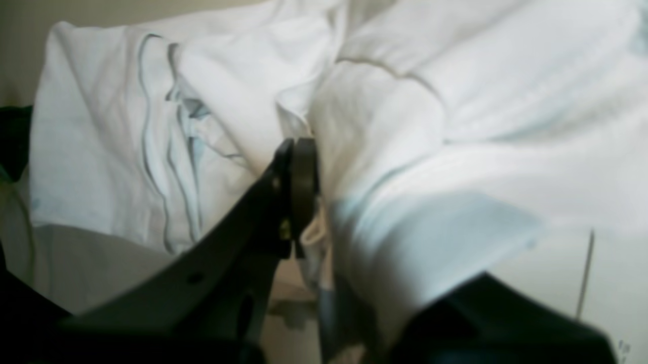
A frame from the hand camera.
The point at (67,238): more than 60 centimeters from the lens or not?
Answer:
No
dist the point at (97,276) to the point at (6,197)?
Answer:
Approx. 18.9 centimeters
Estimate how far from the lens the point at (6,197) is.
Answer:
Approx. 34.0 centimeters
Estimate the distance that separates the point at (23,249) and the point at (75,290).
Answer:
Approx. 10.5 centimeters
Out of the point at (166,296) and the point at (97,276), which one is the farther away?
Answer:
The point at (97,276)
Is the point at (23,249) farther from the camera than the point at (588,306), or is it the other way around?
Answer:
The point at (23,249)
Determine whether the point at (75,290) is positioned at a distance of less than 20 centimeters from the camera.
Answer:
No
